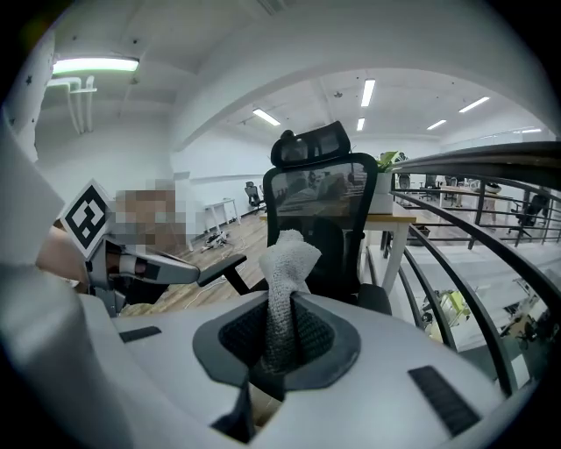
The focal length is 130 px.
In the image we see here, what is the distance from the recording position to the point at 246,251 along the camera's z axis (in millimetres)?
2051

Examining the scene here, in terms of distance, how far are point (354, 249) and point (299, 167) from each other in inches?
16.16

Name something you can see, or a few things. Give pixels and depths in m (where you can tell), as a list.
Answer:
- grey knitted cloth [285,268]: 0.102 m
- white leg [391,245]

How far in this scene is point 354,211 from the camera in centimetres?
44.1

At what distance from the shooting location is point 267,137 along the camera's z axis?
4889mm

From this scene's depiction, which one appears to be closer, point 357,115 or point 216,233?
point 216,233

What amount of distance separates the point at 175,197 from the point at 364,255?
11.972 ft

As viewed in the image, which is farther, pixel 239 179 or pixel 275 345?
pixel 239 179

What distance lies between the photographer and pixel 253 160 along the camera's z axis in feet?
15.22

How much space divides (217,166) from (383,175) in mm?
3978

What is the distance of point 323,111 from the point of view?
11.659ft

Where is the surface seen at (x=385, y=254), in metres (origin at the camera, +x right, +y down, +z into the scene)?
(1.080, 0.299, 1.150)

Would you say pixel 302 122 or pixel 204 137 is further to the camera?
pixel 302 122

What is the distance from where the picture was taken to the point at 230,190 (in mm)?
3976

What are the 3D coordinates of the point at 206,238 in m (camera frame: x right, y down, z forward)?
(-1.815, 0.293, 2.952)

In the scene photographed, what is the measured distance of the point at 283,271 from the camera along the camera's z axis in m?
0.10

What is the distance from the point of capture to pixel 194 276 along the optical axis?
15.8 cm

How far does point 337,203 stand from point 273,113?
4.61 metres
